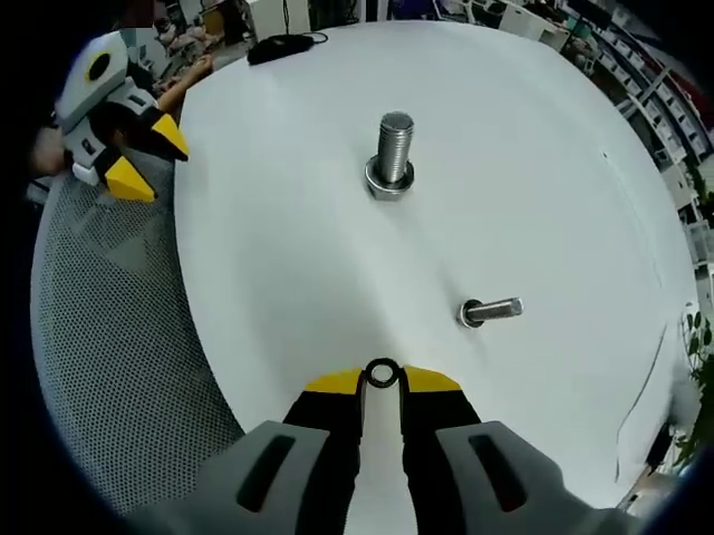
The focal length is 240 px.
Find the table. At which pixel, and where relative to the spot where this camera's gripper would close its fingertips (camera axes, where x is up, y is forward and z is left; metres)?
(279,279), offset (0.046, 0.032, 0.077)

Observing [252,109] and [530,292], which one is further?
[252,109]

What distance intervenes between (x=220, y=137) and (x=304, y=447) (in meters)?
0.289

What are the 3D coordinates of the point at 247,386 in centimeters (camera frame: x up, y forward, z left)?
(-8.9, 13.9, 9.1)

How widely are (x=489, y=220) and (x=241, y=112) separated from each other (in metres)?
0.296

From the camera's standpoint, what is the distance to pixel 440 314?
0.155 meters

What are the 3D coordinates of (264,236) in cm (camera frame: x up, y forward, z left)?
(2.2, 16.7, 8.2)

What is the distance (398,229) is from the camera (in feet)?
0.558

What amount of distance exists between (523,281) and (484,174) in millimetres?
101

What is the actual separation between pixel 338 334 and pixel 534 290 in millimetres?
159

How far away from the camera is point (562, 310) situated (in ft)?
0.511

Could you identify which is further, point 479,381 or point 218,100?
point 218,100

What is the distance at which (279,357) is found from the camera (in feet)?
0.478

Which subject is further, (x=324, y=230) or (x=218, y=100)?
(x=218, y=100)

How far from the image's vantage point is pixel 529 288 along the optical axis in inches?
6.32

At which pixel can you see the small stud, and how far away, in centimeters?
(491, 311), 11.5 centimeters

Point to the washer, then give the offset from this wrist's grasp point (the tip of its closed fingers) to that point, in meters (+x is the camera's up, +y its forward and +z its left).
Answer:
[382, 373], offset (-0.012, 0.008, 0.005)

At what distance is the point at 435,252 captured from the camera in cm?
16.6

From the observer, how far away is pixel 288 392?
0.139m

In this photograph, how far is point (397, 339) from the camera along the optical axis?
15.1 cm
